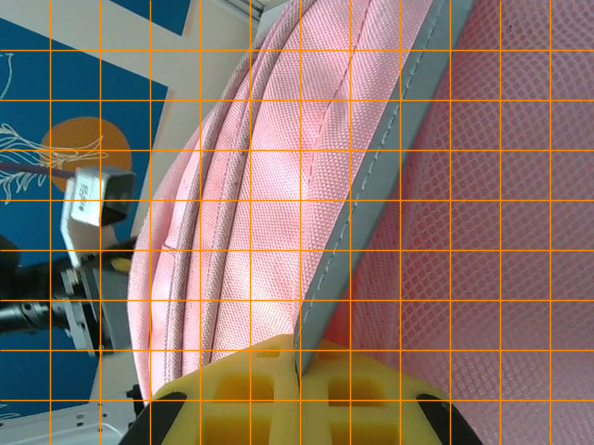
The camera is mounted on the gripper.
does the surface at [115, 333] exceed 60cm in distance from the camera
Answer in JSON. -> {"answer": false}
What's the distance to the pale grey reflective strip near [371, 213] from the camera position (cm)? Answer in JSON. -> {"answer_cm": 7.1}
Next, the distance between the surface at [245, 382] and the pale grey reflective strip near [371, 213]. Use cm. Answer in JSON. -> {"answer_cm": 4.2}
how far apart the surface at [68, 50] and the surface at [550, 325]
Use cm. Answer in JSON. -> {"answer_cm": 80.6}
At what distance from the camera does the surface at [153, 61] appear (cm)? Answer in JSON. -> {"answer_cm": 73.8}
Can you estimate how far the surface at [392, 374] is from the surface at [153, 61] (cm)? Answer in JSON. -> {"answer_cm": 81.8}
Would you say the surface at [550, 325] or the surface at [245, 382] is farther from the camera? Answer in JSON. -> {"answer": "surface at [550, 325]"}
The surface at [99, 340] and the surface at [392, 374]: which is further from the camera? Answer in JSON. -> {"answer": "surface at [99, 340]"}
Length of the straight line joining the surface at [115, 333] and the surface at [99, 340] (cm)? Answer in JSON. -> {"answer_cm": 1.9}
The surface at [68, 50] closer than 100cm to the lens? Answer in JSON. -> {"answer": true}
